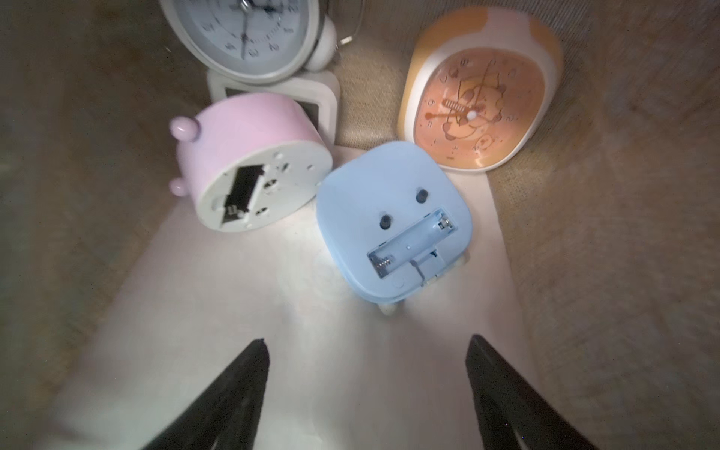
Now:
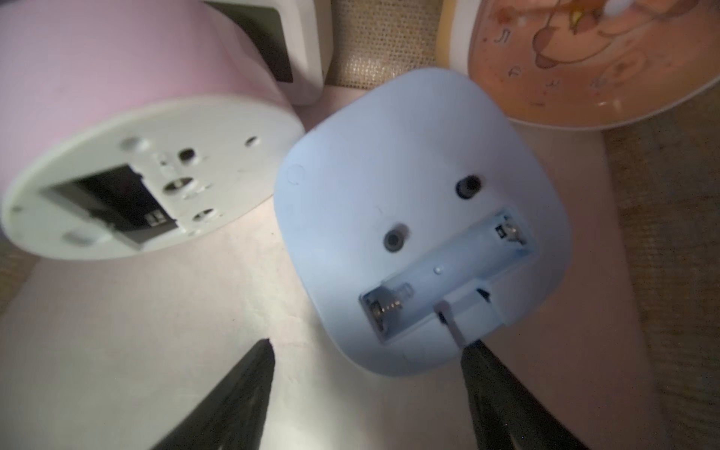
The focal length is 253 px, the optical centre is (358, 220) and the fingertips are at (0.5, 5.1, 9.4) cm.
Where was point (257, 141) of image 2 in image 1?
[312, 167]
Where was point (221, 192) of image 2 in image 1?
[280, 196]
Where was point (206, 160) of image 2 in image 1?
[289, 172]
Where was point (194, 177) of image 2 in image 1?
[278, 181]
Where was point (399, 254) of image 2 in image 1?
[388, 231]
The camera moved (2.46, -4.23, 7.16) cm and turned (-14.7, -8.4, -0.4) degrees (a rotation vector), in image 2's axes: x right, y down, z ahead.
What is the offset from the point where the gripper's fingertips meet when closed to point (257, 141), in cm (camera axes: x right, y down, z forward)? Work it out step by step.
Match in image 1: (312, 167)
Lens distortion: small
Without the rotation = (312, 167) rotated by (14.7, 8.4, 0.4) degrees = (348, 95)
Parallax in x = 348 - 257 = 91 px
Pixels from centre = 348 - 358 = -10 px
Depth = (focal length * move right - pixels from centre * move ahead) / parallax = (253 * 2.46 - (-10) * 7.16) / 91 = (622.38 - (-71.6)) / 91 = 693.98 / 91 = 7.6 cm
Right of the camera ≈ -3.1 cm
Down from the camera ≈ -2.2 cm
Offset = (right, down, depth) - fingertips = (-3.1, -2.2, 7.6) - (0.5, 5.1, 9.4) = (-3.6, -7.3, -1.8) cm
Between the fingers? no
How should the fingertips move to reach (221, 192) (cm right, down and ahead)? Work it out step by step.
Match in image 1: (280, 196)
Lens distortion: small
Without the rotation = (280, 196) rotated by (14.7, 8.4, 0.4) degrees = (316, 129)
Parallax in x = 316 - 221 = 95 px
Pixels from centre = 316 - 358 = -42 px
Depth = (focal length * move right - pixels from centre * move ahead) / parallax = (253 * 2.46 - (-42) * 7.16) / 95 = (622.38 - (-300.72)) / 95 = 923.1 / 95 = 9.7 cm
Right of the camera = (x - centre x) * depth / focal length = (221 - 358) * 9.7 / 253 = -5.3 cm
Down from the camera = (y - centre y) * depth / focal length = (192 - 220) * 9.7 / 253 = -1.1 cm
Offset = (right, down, depth) - fingertips = (-5.3, -1.1, 9.7) - (0.5, 5.1, 9.4) = (-5.8, -6.2, 0.3) cm
Between the fingers? no
